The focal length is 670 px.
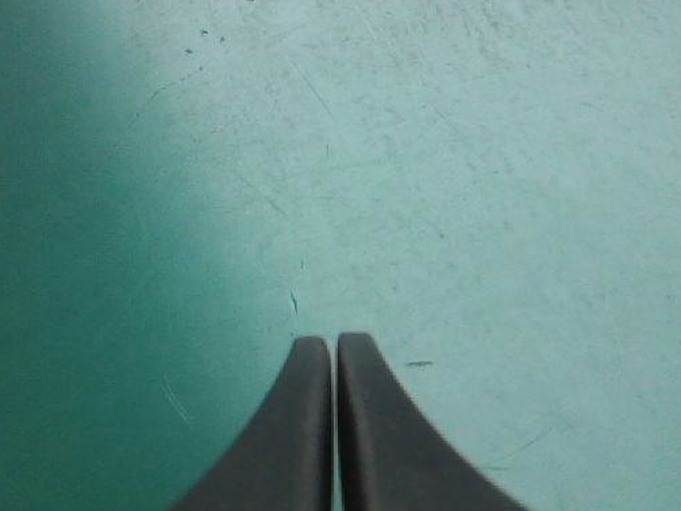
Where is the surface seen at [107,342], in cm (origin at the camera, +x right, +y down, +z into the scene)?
(-8.5, 3.2, 24.6)

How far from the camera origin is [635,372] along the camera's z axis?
9.33 inches

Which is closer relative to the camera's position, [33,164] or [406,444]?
[406,444]

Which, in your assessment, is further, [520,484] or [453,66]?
[453,66]

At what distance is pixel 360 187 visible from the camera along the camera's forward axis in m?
0.272

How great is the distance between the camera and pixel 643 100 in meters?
0.287

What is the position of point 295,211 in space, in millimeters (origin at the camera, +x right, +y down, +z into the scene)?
(-18, -18, 268)

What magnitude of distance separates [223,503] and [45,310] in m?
0.207

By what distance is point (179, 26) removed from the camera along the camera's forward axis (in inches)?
12.37

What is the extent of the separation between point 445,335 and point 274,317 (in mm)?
62

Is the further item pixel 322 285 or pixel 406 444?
pixel 322 285

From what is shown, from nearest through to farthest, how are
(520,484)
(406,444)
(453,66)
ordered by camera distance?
(406,444) → (520,484) → (453,66)

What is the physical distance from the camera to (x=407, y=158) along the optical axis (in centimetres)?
27.8

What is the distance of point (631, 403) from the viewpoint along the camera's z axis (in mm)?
232

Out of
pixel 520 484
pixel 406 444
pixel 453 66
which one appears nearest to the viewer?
pixel 406 444

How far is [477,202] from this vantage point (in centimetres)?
26.7

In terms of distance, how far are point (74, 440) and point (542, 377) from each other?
0.528 ft

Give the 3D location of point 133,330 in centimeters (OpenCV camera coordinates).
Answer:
(-7.6, 2.8, 24.8)

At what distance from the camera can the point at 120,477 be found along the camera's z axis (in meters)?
0.226

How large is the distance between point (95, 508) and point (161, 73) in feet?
0.602

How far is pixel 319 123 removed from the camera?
28.7 centimetres

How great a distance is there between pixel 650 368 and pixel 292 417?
7.35 inches
